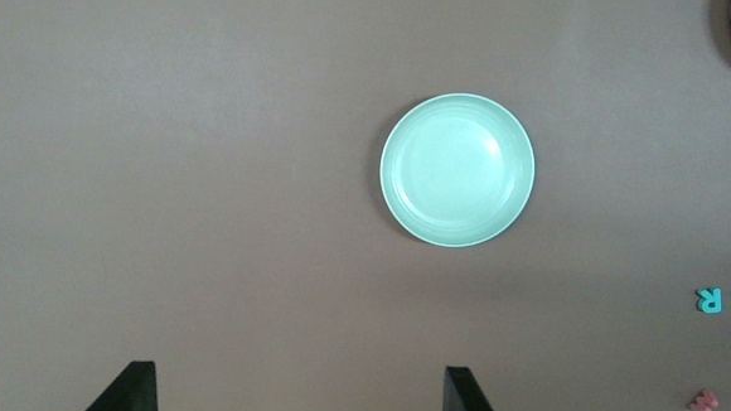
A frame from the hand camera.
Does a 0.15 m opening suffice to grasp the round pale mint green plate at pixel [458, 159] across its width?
No.

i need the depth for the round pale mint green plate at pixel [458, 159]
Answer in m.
Approximately 0.653 m.

